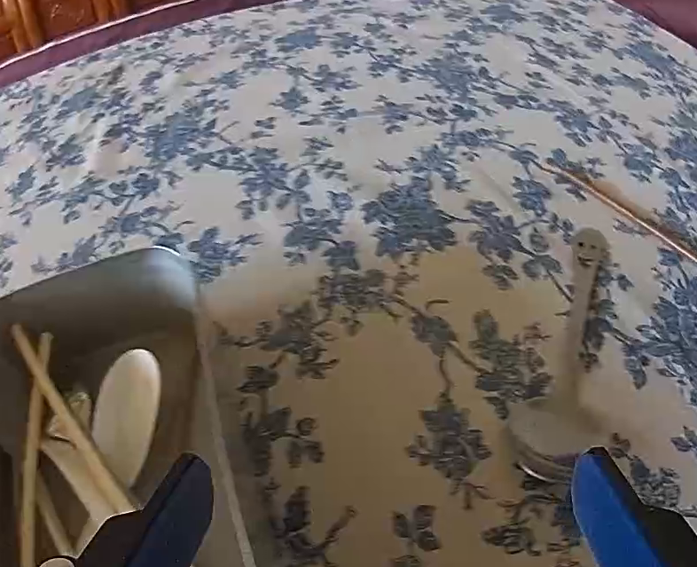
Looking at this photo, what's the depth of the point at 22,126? I'd say 460 millimeters.
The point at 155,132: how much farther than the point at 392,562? About 227 millimeters further away.
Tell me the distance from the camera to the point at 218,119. 405 millimeters or so.
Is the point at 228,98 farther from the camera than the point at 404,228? yes
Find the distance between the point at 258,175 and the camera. Close to 345 millimeters.
